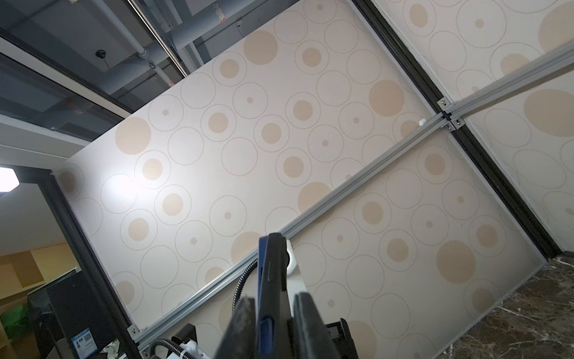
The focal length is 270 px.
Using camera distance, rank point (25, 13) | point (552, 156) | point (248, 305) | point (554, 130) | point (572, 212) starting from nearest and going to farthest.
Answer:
point (248, 305) → point (554, 130) → point (552, 156) → point (572, 212) → point (25, 13)

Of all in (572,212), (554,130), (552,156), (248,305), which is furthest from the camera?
(572,212)

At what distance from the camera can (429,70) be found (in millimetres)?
754

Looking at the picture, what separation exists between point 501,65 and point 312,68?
0.45m

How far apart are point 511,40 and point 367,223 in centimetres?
49.1

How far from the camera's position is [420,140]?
75.1cm

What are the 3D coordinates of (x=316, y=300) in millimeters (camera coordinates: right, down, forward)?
(78, 296, 738)

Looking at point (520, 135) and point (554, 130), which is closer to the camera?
point (554, 130)

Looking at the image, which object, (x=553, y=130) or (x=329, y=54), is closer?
(x=553, y=130)

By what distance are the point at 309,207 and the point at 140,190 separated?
1.556ft

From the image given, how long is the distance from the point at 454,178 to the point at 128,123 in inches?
37.25

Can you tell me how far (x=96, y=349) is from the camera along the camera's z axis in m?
0.78

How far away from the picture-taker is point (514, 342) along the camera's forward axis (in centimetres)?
59.2

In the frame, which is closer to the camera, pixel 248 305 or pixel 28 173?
pixel 248 305

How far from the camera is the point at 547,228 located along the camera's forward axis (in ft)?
2.41

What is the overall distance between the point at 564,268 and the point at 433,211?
10.97 inches

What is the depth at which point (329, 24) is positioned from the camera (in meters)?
0.79

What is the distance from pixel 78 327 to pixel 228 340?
0.98 metres

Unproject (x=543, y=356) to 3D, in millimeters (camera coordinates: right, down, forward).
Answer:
(470, 300, 536)

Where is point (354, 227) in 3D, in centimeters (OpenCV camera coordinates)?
(18.4, 12.0, 75.4)

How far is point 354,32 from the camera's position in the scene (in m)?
0.80

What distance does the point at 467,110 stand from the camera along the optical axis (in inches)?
27.18

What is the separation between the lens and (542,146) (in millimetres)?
611
